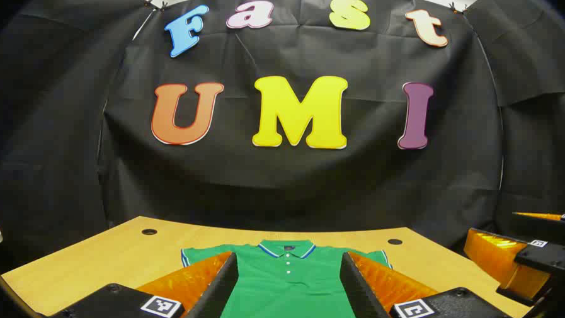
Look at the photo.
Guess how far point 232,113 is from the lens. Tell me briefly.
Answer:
Approximately 27 inches.
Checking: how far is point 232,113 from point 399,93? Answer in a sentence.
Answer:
My estimate is 25 inches.
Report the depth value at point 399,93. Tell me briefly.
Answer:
Maybe 26 inches.
